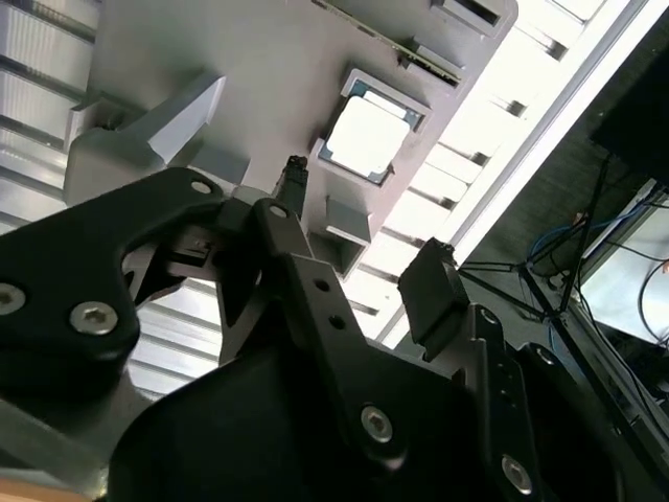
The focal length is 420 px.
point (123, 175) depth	0.14 meters
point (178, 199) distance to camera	0.10 meters
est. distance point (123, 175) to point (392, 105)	0.17 meters
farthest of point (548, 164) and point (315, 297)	Point (548, 164)
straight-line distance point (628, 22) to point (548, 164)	1.05 meters
